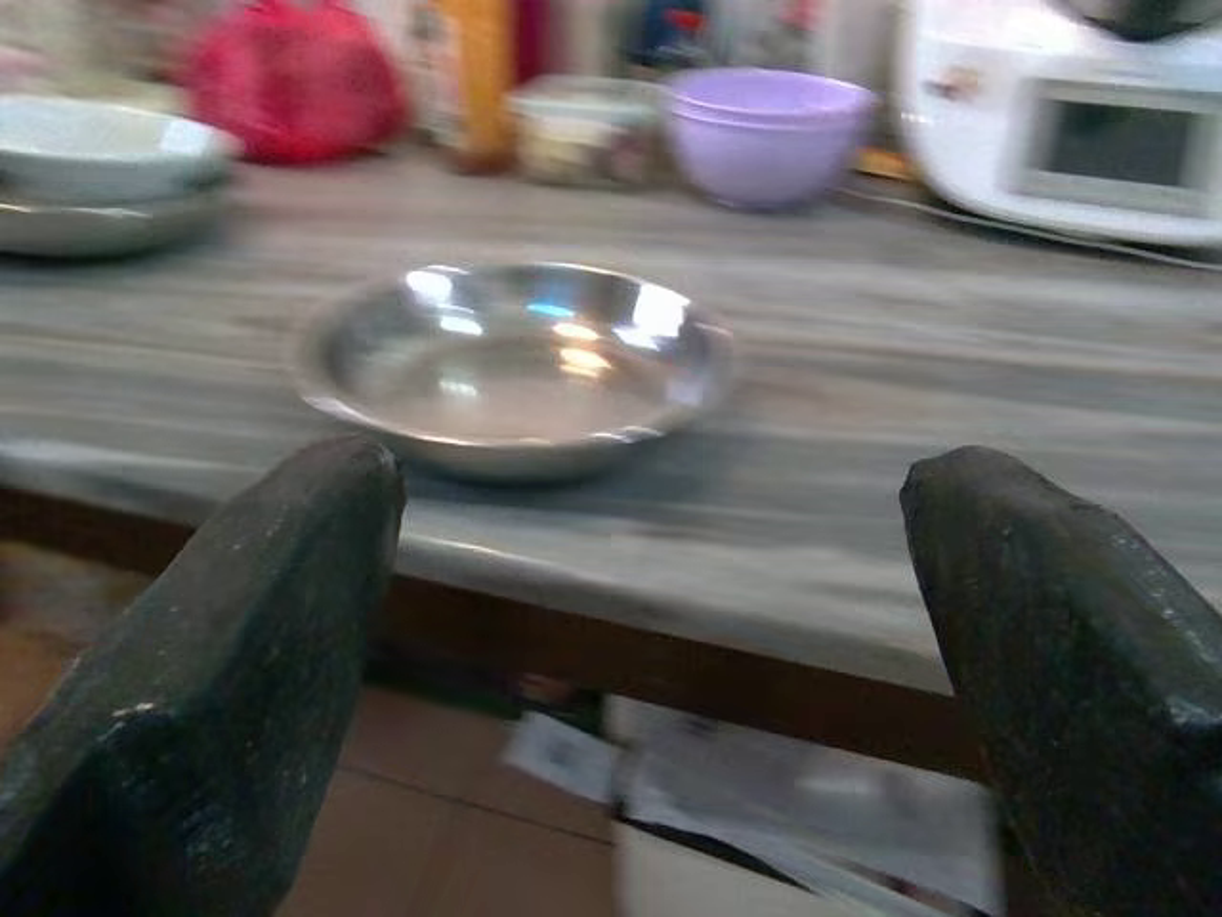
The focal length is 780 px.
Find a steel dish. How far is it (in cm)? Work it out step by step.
Position in the image: (512, 365)
Edges: (304, 372), (730, 372)
Size in pixels = 730 - 304 = 426 px
Real size ≈ 15.0 cm
Depth = focal length * real size / size in pixels = 780 * 15.0 / 426 = 27.5 cm
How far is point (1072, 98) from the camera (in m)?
0.482
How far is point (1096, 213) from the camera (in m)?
0.472
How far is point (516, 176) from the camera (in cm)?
57.7
